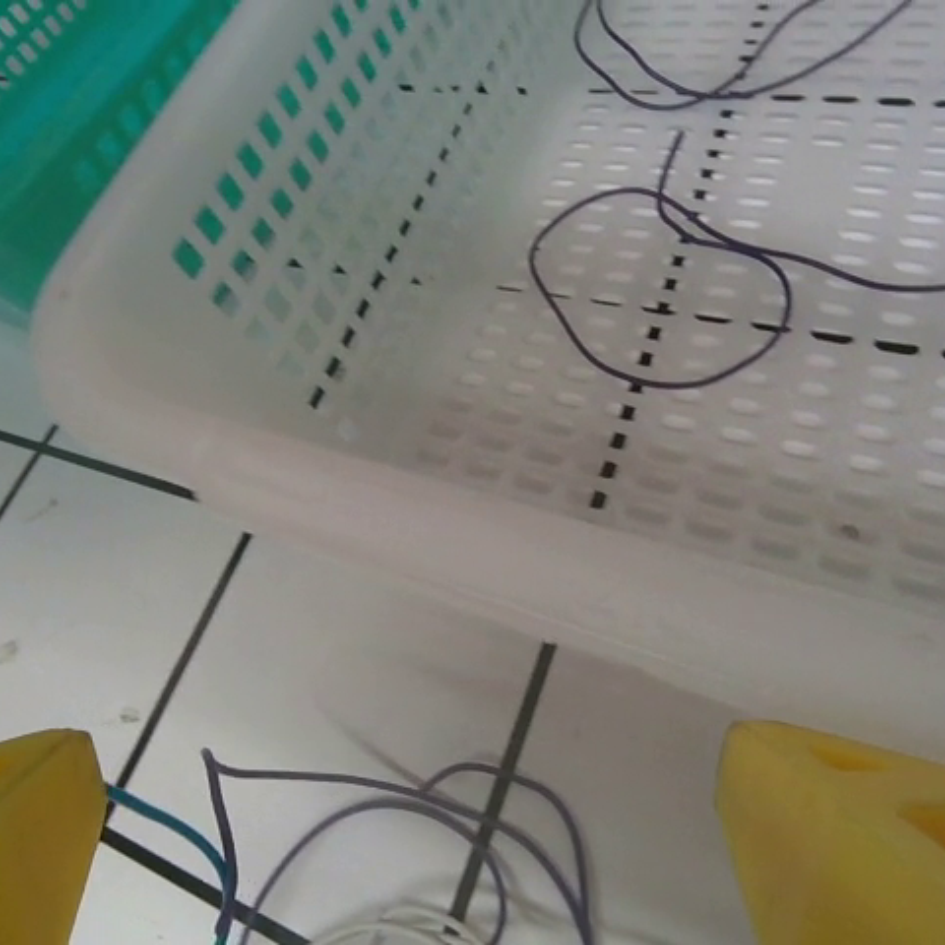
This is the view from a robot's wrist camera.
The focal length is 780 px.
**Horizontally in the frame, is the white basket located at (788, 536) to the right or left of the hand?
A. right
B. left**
A. right

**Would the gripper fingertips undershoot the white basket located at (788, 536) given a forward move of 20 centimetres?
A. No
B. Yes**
A. No

